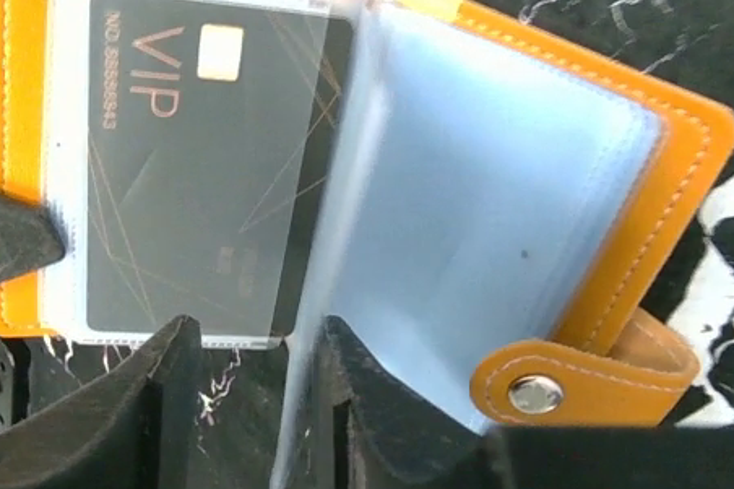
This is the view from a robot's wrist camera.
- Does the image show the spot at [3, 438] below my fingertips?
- yes
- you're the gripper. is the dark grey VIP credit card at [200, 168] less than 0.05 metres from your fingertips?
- yes
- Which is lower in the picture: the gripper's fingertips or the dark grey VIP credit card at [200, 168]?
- the gripper's fingertips
